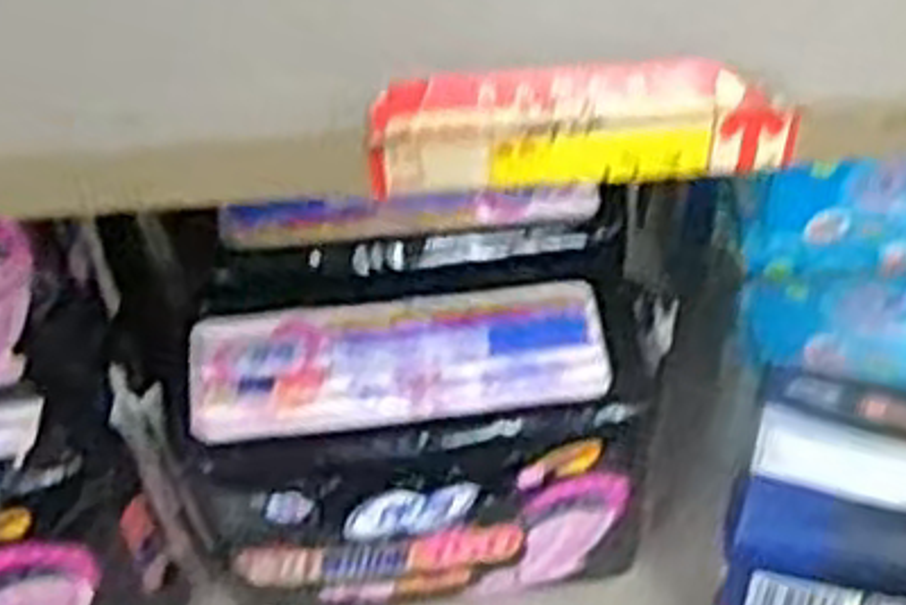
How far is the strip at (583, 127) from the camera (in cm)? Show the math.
Edges: (367, 138), (797, 111)
Actual span ~ 8.9 cm
Span in pixels = sqrt((797 - 367)**2 + (138 - 111)**2) = 431 px
Focal length ~ 1390 px
Distance from the camera = focal length * actual span / span in pixels = 1390 * 8.9 / 431 = 28.7 cm
